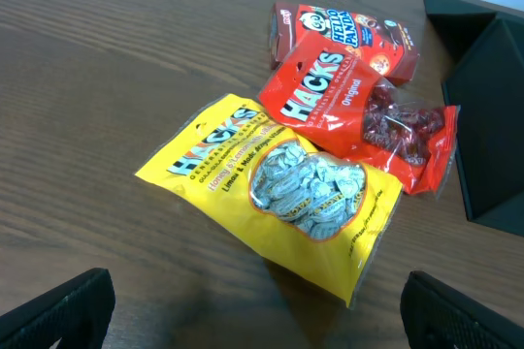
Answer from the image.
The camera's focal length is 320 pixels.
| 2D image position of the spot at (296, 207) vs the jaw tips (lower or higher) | higher |
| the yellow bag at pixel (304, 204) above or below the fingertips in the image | above |
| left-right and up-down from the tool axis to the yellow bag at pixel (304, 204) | right: 3.0 cm; down: 2.6 cm |
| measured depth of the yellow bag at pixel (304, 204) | 18.8 cm |
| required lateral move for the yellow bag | right |
